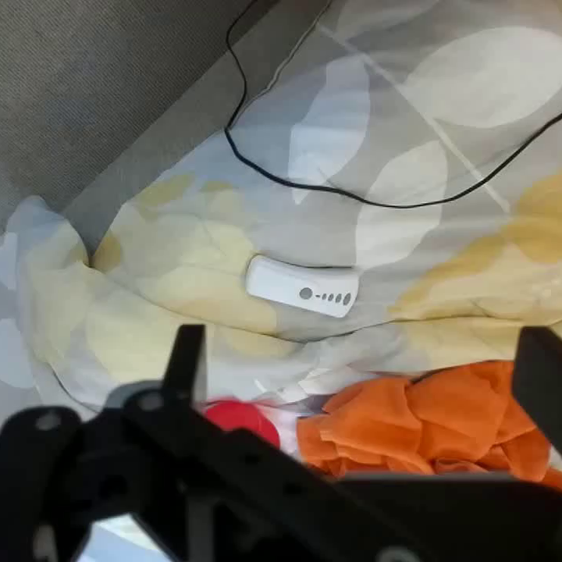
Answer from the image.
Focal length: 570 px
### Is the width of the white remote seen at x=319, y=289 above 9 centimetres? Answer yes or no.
No.

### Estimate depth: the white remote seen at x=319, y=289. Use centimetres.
66.3 centimetres.

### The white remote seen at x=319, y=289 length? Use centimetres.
13.4 centimetres.

